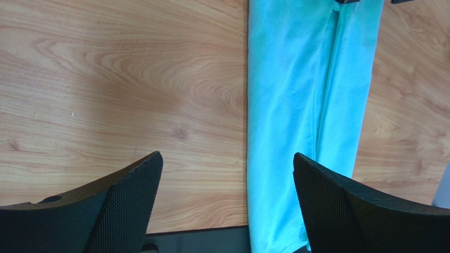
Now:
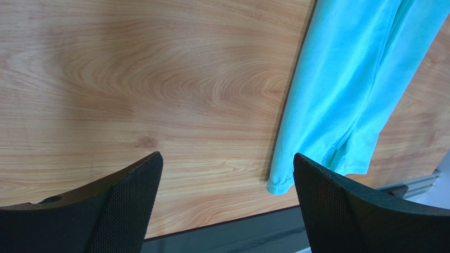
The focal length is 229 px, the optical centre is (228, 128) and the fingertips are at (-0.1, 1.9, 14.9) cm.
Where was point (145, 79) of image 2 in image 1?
[184, 82]
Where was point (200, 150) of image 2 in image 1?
[219, 147]
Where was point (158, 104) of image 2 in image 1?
[191, 102]
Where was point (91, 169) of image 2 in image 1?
[135, 151]
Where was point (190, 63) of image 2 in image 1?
[216, 73]
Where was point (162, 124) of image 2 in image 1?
[192, 119]
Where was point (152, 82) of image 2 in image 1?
[189, 84]
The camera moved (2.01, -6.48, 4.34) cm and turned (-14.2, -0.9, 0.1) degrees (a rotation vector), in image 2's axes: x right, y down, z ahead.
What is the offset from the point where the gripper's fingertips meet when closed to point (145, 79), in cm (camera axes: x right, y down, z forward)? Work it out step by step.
In image 1: (184, 82)
Lens distortion: small
With the camera's turn undone = (184, 82) rotated by (14.2, 0.9, -0.1) degrees = (184, 19)
Disparity in y = 19 - 79 = -60 px
Pixels from centre = 19 - 128 = -109 px
Depth = (focal length * move down - pixels from centre * move ahead) / disparity = (229 * (-6.48) - (-109) * 4.34) / (-60) = (-1483.92 - (-473.06)) / (-60) = -1010.86 / (-60) = 16.8 cm
Right of the camera = (x - centre x) * depth / focal length = (145 - 228) * 16.8 / 229 = -6.1 cm
Down from the camera = (y - centre y) * depth / focal length = (79 - 128) * 16.8 / 229 = -3.6 cm
Offset = (right, down, depth) - fingertips = (-6.1, -3.6, 16.8) - (-0.1, 1.9, 14.9) = (-6.0, -5.5, 1.9) cm
Between the fingers? no
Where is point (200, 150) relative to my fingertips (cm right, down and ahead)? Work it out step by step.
In image 1: (219, 147)
Lens distortion: small
With the camera's turn undone = (219, 147) rotated by (14.2, 0.9, -0.1) degrees = (223, 90)
Disparity in y = 90 - 150 = -60 px
Pixels from centre = 90 - 128 = -38 px
Depth = (focal length * move down - pixels from centre * move ahead) / disparity = (229 * (-6.48) - (-38) * 4.34) / (-60) = (-1483.92 - (-164.92)) / (-60) = -1319 / (-60) = 22.0 cm
Right of the camera = (x - centre x) * depth / focal length = (200 - 228) * 22.0 / 229 = -2.7 cm
Down from the camera = (y - centre y) * depth / focal length = (150 - 128) * 22.0 / 229 = 2.1 cm
Offset = (right, down, depth) - fingertips = (-2.7, 2.1, 22.0) - (-0.1, 1.9, 14.9) = (-2.6, 0.2, 7.1) cm
Between the fingers? no
